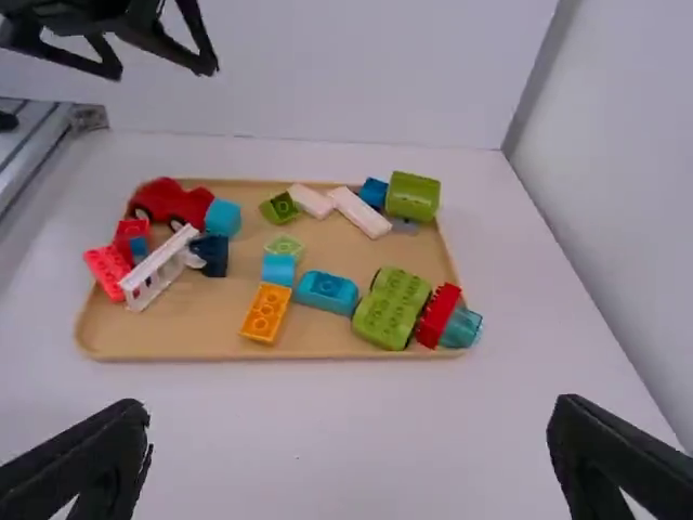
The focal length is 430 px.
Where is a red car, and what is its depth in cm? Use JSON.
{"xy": [159, 200], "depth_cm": 48.5}
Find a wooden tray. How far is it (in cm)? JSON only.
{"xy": [191, 324], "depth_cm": 40.9}
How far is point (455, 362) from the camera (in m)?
0.418
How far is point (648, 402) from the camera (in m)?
0.414
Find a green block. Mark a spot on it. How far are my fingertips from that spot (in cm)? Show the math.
Where the fingertips would meet: at (350, 420), depth ≈ 9.5 cm
Green block: at (413, 197), depth ≈ 52.5 cm
Ahead = object depth − fingertip depth = 52.5 − 9.5 = 43.0 cm
Right of the fingertips ≈ 8.0 cm
Down from the fingertips ≈ -11.8 cm
Distance = √(ahead² + right² + down²) = √(43.0² + 8.0² + (-11.8)²) = 45.3 cm
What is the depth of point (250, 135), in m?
0.665
